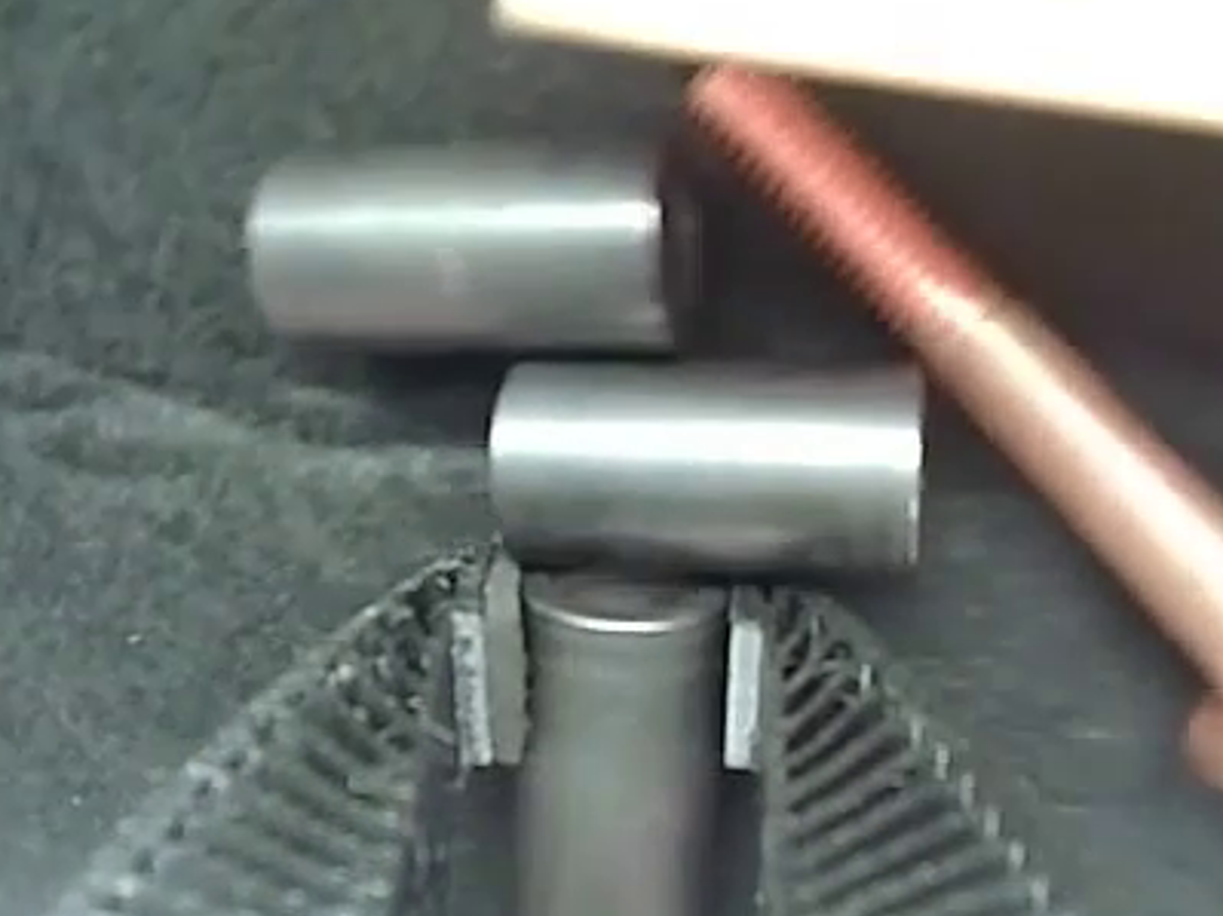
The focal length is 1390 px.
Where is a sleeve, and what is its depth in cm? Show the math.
Position in the image: (605, 859)
Opposite edges: (520, 789), (716, 797)
Span in the image = √((716 − 520)² + (797 − 789)²) = 196 px
True span ≈ 1.7 cm
Depth = focal length × true span / span in the image = 1390 × 1.7 / 196 = 12.1 cm
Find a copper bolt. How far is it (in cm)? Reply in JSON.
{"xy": [1019, 430], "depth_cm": 12.0}
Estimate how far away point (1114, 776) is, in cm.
13.2
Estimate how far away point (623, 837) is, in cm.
12.0
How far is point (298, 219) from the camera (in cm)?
11.8
